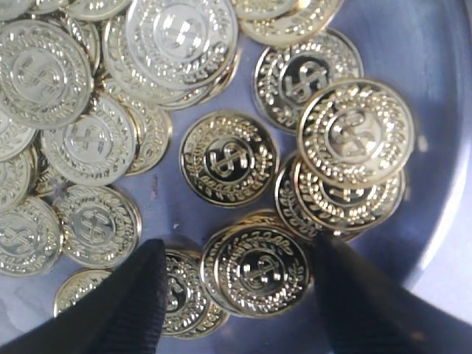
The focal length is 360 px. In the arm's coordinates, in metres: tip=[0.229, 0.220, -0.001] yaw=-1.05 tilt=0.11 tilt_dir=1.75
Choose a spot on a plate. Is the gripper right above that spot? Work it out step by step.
Plate: at (414, 43)
Where the gripper would land: (241, 253)
Error right in the image ≈ 0.048 m
Error up in the image ≈ 0.070 m
Image right, in the arm's axes = (cos(yaw), sin(yaw)) = (cos(-1.05), sin(-1.05)) = (0.498, -0.867)
Image up, in the arm's axes = (-sin(yaw), cos(yaw)) = (0.867, 0.498)
Move = error right × image right + error up × image up = 0.048 × (0.498, -0.867) + 0.070 × (0.867, 0.498) = (0.085, -0.007) m
Target = tip + move = (0.229, 0.220) + (0.085, -0.007) = (0.314, 0.213) m
Distance to move = √(0.085² + (-0.007)²) = 0.085 m
Lined up (within 0.02 m)? 0.085 ≥ 0.02, so no
